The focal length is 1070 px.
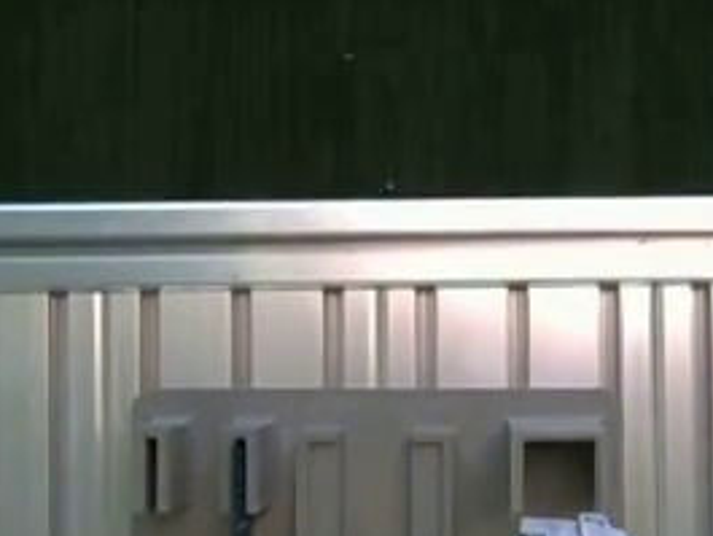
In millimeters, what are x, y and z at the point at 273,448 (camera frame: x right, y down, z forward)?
(-34, 75, 451)

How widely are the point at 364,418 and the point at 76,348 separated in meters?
0.128

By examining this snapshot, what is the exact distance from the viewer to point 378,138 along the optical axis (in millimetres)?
1297

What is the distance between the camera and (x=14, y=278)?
48.4cm

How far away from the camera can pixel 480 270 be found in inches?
17.97

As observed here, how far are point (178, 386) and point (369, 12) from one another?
91.6 centimetres

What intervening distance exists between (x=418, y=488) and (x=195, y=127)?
3.118 feet

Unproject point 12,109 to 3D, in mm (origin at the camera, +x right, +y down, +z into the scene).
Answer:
(-404, -188, 1361)

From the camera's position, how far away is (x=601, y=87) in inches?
49.71

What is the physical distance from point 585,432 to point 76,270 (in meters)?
0.228

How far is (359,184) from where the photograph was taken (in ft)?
4.255

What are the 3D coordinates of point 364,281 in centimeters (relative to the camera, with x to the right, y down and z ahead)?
(0.5, 0.6, 46.4)

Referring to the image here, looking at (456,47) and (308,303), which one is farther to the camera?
(456,47)

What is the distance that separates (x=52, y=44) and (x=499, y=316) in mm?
1038

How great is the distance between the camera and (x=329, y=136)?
4.283 feet

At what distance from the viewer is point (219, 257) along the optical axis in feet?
1.550

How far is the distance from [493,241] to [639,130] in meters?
0.857

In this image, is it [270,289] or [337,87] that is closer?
[270,289]

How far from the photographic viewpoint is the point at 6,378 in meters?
0.483

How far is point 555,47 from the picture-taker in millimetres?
1274

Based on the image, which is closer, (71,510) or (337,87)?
(71,510)
